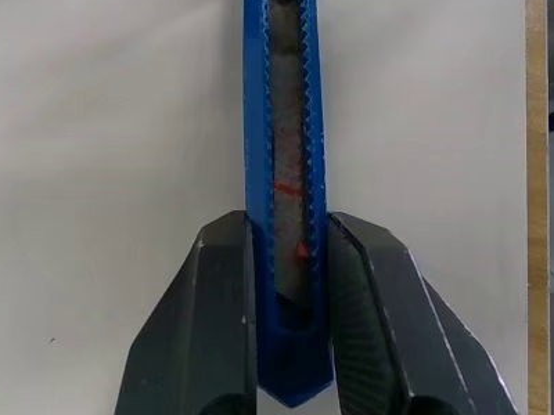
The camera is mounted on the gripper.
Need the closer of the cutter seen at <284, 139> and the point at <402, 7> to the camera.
cutter seen at <284, 139>
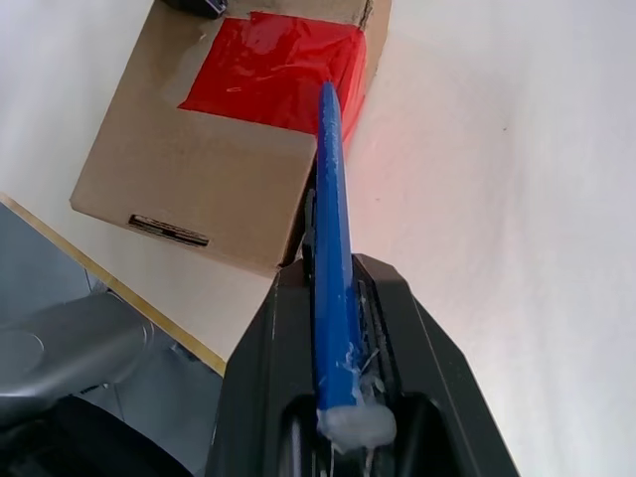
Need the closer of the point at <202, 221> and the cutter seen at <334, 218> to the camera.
cutter seen at <334, 218>
